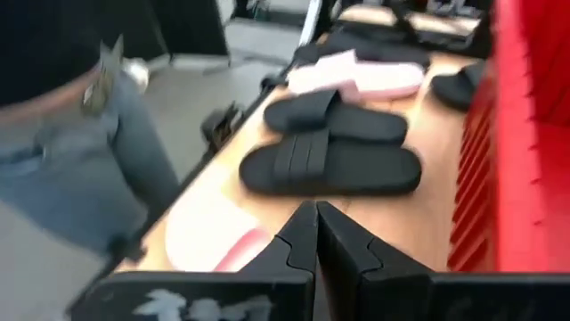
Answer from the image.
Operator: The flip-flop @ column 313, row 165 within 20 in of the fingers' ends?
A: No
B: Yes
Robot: B: Yes
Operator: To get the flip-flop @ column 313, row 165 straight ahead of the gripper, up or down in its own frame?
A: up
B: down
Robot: B: down
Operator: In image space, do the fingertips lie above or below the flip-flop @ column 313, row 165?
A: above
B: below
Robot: B: below
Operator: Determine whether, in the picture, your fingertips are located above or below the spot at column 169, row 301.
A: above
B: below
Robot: A: above
